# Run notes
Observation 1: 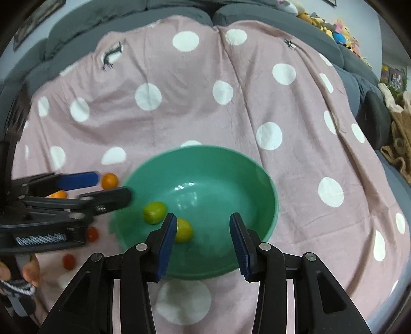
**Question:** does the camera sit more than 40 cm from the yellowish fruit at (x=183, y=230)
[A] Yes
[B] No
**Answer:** B

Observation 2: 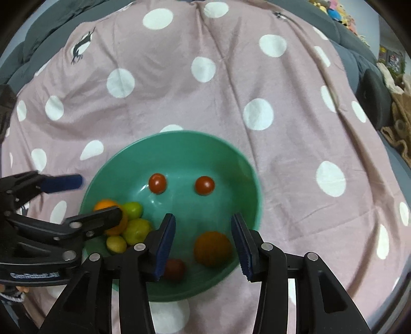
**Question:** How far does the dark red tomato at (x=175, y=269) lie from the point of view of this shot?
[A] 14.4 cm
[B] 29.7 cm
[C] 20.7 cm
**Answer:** A

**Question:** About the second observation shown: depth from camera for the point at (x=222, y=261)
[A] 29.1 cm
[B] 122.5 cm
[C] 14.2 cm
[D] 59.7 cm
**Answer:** C

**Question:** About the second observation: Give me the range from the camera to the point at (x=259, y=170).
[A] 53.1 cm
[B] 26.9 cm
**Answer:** B

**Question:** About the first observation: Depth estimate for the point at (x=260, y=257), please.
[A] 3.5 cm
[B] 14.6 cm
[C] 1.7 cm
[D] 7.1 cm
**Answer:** D

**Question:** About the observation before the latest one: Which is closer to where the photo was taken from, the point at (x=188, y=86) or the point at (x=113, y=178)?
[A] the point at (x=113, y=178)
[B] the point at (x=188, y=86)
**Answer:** A

